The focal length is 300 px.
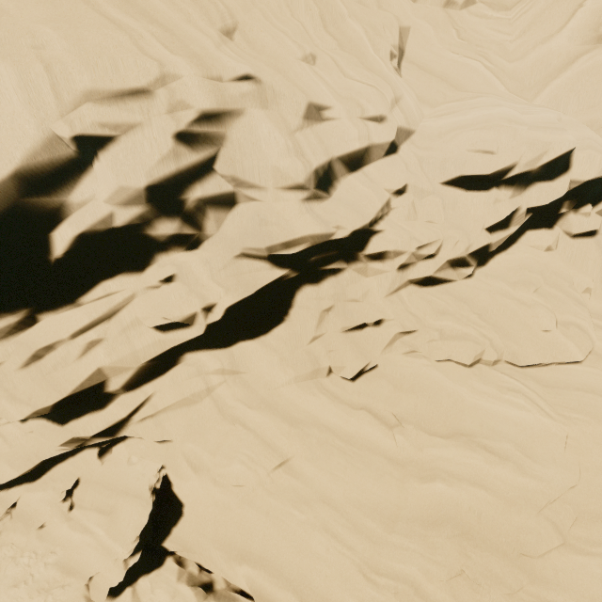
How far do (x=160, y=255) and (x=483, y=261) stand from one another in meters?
11.6

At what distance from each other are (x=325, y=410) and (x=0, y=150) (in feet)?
36.9

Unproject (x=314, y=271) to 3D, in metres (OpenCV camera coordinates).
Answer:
(0.44, -0.96, 9.78)

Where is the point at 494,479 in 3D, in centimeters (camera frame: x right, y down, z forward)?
(572, 528, 891)

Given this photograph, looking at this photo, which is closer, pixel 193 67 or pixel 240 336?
pixel 193 67

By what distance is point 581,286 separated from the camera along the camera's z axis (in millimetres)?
11539

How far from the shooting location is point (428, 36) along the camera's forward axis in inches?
480

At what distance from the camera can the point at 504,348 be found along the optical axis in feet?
35.6

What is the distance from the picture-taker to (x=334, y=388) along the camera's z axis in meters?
11.4

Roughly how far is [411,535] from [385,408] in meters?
3.67

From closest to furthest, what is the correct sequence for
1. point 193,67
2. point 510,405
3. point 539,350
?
point 193,67 → point 510,405 → point 539,350

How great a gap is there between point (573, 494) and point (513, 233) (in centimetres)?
878

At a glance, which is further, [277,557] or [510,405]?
[510,405]

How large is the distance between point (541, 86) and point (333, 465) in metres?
16.1

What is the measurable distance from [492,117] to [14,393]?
1693 cm

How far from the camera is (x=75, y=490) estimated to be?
436 inches

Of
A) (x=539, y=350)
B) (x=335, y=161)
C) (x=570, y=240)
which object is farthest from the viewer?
(x=570, y=240)

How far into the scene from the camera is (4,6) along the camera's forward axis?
618cm

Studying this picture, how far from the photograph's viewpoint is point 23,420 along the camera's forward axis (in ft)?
35.4

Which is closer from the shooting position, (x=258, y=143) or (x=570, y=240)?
(x=258, y=143)

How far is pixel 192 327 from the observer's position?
942 centimetres

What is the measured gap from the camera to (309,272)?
9758mm

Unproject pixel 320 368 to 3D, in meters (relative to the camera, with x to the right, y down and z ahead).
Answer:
(0.71, 2.48, 11.09)
